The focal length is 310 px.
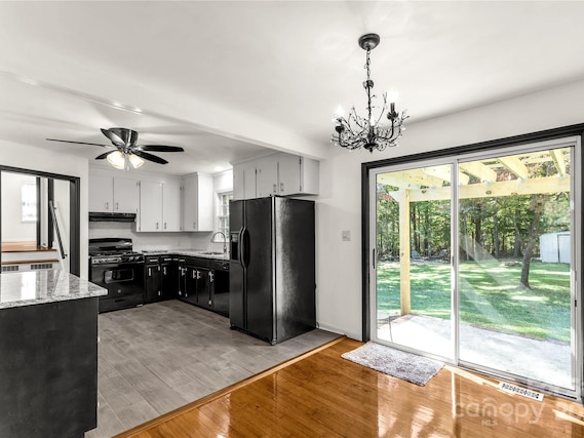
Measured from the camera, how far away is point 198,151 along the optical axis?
4.46 metres

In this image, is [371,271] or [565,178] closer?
[565,178]

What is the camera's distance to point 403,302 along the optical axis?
3.58 meters

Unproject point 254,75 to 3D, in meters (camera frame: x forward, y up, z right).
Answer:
(2.29, 1.04, -0.27)

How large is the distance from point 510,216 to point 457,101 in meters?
1.17

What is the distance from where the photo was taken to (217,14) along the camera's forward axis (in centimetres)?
166

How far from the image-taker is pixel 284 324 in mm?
3779

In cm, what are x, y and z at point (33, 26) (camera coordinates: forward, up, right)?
(178, 106, -141)

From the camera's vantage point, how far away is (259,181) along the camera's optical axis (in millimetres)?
4547

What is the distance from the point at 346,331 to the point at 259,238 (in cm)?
160

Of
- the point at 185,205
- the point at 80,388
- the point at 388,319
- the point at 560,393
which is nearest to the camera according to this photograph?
the point at 80,388

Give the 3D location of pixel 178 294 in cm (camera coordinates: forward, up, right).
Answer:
(588, -140, -209)

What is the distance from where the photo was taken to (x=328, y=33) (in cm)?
178

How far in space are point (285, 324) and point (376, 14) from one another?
10.6 feet

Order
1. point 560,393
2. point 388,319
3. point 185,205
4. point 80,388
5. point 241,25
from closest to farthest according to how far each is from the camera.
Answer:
point 241,25
point 80,388
point 560,393
point 388,319
point 185,205

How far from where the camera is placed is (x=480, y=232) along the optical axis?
296 centimetres

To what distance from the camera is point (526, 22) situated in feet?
5.47

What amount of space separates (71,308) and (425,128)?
3.39 meters

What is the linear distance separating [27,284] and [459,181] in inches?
148

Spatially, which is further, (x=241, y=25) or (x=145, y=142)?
(x=145, y=142)

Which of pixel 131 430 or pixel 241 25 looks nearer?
pixel 241 25

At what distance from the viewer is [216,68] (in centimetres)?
219

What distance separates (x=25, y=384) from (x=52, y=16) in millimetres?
2042
